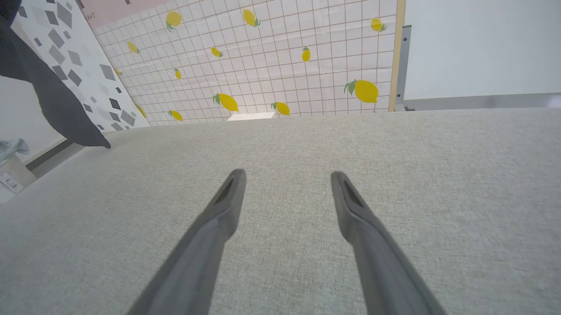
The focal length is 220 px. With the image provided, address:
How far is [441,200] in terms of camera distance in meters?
0.178

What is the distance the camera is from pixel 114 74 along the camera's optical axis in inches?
42.28

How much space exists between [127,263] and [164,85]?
3.456ft

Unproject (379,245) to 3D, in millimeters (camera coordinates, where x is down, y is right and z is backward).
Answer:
(28, 31, -67)

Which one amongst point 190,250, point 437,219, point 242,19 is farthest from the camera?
point 242,19

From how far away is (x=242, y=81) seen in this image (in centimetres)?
90.3

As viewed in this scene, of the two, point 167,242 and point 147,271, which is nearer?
point 147,271

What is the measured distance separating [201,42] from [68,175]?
685 mm

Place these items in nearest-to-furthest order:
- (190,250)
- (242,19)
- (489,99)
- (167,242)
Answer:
(190,250) → (167,242) → (242,19) → (489,99)

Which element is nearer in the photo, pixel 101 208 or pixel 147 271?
pixel 147 271

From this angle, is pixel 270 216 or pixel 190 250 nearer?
pixel 190 250

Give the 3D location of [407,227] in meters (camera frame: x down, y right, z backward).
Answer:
(0.054, 0.098, -0.164)

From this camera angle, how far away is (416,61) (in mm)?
828

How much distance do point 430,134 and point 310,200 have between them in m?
0.177

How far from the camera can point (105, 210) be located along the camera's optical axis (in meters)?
0.257

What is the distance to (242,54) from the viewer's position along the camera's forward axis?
831 millimetres

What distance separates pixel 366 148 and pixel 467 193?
0.105 metres

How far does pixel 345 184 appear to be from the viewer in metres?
0.096

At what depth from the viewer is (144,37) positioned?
2.963ft

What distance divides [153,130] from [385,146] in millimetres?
462

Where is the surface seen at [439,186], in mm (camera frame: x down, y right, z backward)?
(26, 142, -190)

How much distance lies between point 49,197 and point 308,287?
0.425 m

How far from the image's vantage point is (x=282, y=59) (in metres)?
0.800
